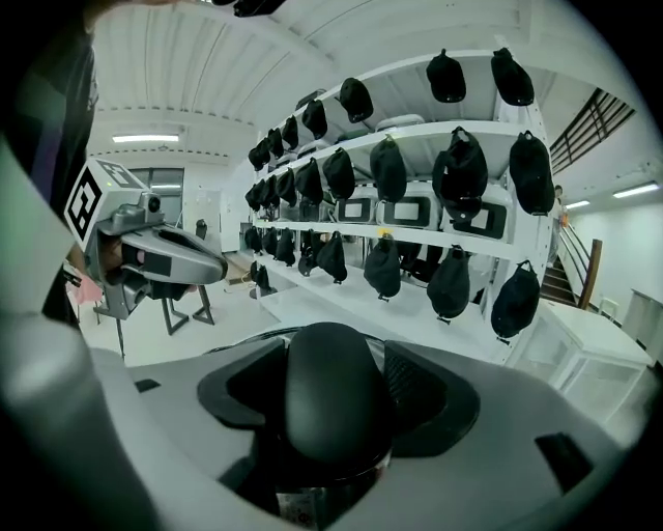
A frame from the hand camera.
depth from camera for the spot at pixel (243, 164)
Measure in centimeters. Number only. -> 339.4
what depth is the spot at pixel (192, 264) at
Measure in centimeters. Number only. -> 11.4
Does the spot at pixel (223, 151) fall at a range of less than 100 cm from the camera? -> Nope.
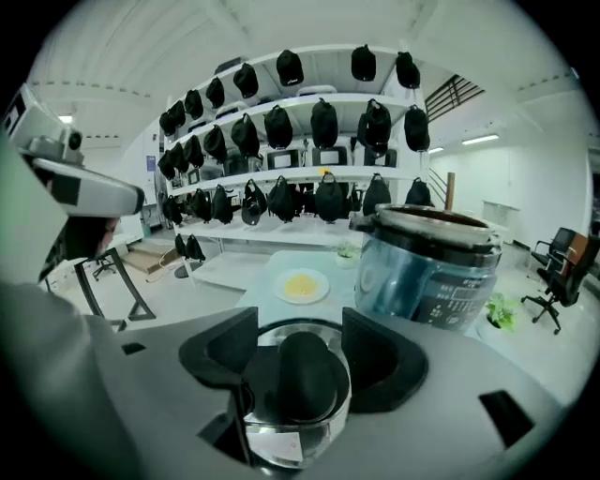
depth from camera for the spot at pixel (261, 277)
Measure in centimeters. Number only. -> 43.1
what depth is the spot at pixel (369, 188) at
Measure in centimeters. Number only. -> 66.1
Does the spot at pixel (277, 262) fall at a range of less than 21 cm from the camera? -> Nope.
